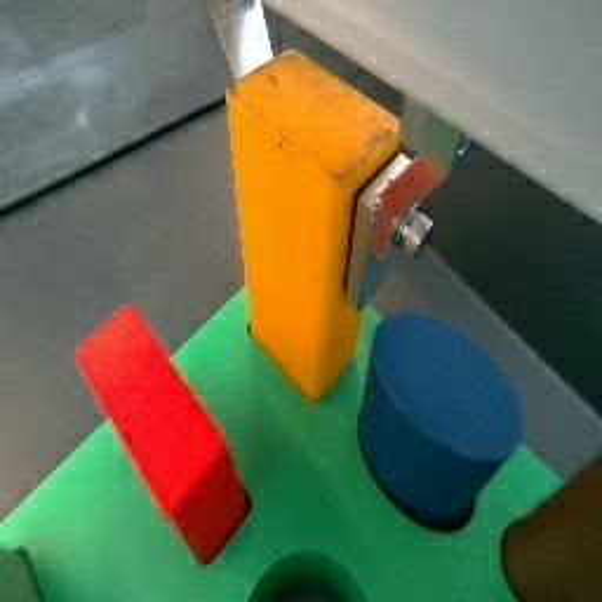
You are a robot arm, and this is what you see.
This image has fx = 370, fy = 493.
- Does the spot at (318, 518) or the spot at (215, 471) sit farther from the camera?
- the spot at (318, 518)
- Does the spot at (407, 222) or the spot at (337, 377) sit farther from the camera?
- the spot at (337, 377)
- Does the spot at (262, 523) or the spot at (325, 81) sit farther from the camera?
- the spot at (262, 523)
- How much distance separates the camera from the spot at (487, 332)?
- approx. 0.25 m
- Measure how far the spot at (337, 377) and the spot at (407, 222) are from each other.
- approx. 0.09 m
